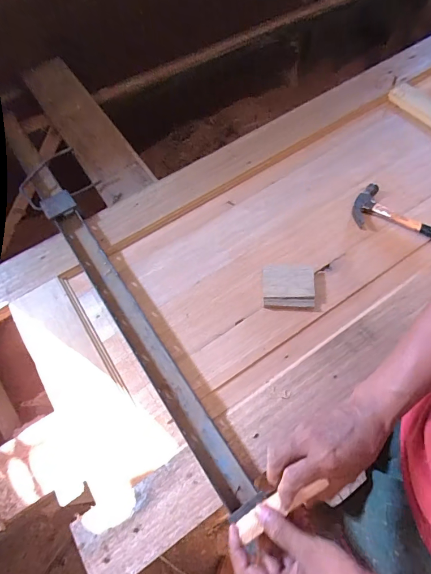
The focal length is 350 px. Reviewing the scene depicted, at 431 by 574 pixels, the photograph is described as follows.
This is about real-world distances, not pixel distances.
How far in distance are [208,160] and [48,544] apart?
1.316 m

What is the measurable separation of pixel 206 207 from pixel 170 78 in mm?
832

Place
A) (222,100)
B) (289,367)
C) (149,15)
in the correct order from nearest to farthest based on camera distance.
(289,367), (149,15), (222,100)

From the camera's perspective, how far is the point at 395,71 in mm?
1022

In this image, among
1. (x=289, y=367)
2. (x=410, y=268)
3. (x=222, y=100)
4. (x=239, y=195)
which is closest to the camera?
(x=289, y=367)

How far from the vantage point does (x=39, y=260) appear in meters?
0.750

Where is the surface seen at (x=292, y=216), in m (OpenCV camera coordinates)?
(0.168, -0.156, 0.780)

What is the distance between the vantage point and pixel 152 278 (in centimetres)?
71.8

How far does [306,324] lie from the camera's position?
0.651 metres

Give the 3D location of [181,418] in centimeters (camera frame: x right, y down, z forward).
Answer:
(-5.6, 21.5, 58.0)

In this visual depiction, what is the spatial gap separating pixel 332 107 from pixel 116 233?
0.654 metres

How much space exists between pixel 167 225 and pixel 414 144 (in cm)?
63.6

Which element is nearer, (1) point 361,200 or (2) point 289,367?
(2) point 289,367

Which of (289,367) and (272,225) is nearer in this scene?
(289,367)

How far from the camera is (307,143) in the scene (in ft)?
2.862

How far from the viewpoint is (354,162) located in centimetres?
83.6

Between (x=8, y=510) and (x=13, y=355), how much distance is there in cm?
47.3

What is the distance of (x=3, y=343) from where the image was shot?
3.327 feet

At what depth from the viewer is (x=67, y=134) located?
0.993m

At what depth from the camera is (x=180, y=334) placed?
2.144ft

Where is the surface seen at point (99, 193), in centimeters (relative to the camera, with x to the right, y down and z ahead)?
(-29.6, -23.9, 90.7)

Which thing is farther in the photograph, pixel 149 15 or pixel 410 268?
pixel 149 15

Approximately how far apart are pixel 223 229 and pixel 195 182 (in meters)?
0.171
